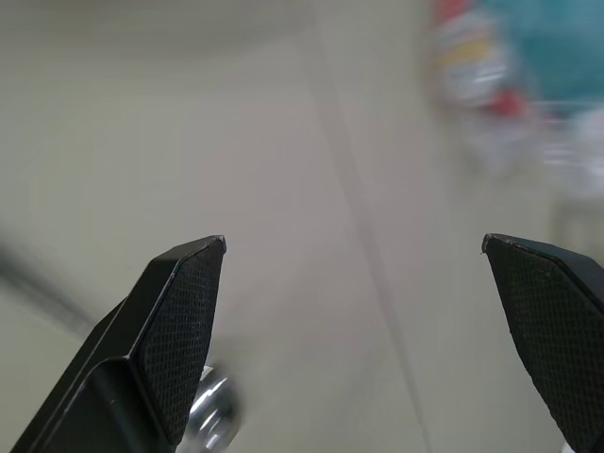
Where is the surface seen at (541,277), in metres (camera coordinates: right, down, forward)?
(0.051, 0.011, 0.077)

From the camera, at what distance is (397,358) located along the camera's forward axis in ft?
0.914

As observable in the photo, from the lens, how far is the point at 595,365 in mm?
63

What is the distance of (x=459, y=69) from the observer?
0.947 feet

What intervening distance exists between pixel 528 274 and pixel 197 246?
0.247ft

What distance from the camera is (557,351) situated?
7.2 cm

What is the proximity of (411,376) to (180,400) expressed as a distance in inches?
10.11

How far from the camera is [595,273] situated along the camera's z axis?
69mm

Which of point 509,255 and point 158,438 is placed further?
point 509,255

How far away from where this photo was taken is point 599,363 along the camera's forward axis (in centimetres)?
6.2

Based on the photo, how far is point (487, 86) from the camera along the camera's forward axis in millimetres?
295

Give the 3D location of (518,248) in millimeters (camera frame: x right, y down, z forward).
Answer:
(52, 5, 86)

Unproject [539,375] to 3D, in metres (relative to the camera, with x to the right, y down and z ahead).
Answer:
(0.052, 0.032, 0.078)

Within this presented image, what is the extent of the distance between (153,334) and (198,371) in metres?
0.023

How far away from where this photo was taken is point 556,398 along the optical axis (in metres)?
0.073

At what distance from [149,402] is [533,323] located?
7.9 centimetres

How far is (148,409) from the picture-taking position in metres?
0.062

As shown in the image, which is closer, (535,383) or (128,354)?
(128,354)

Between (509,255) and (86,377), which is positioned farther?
(509,255)

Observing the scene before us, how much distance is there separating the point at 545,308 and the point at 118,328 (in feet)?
0.268
